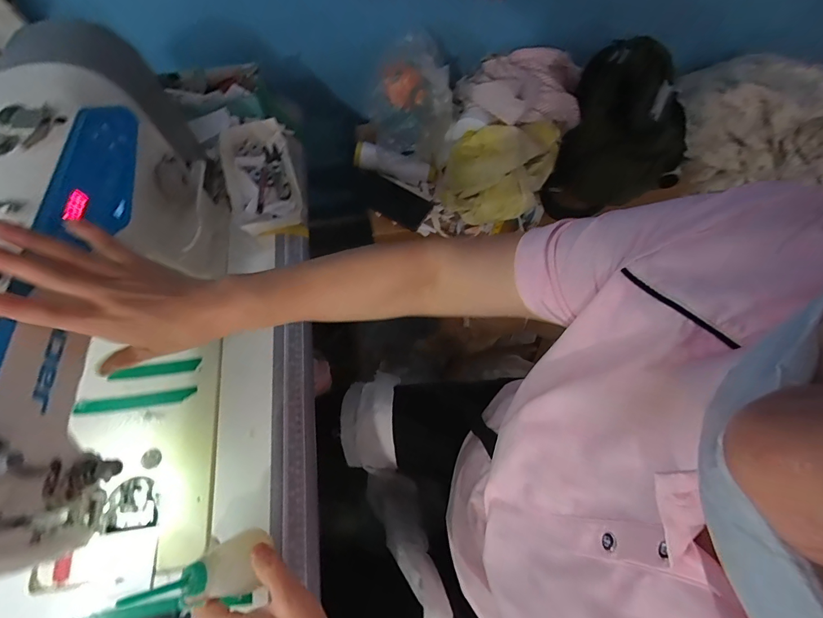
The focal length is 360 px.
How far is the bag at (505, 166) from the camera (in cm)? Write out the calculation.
Opposite edges: (442, 172), (552, 171)
Physical span ≈ 21.7 cm
Span in pixels = √((552 - 442)² + (172 - 171)²) = 110 px
Depth = focal length × physical span / span in pixels = 360 × 21.7 / 110 = 71.0 cm
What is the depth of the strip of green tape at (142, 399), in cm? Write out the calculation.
Opposite edges: (73, 409), (195, 393)
Physical span ≈ 15.1 cm
Span in pixels = √((195 - 73)² + (409 - 393)²) = 123 px
Depth = focal length × physical span / span in pixels = 360 × 15.1 / 123 = 44.2 cm
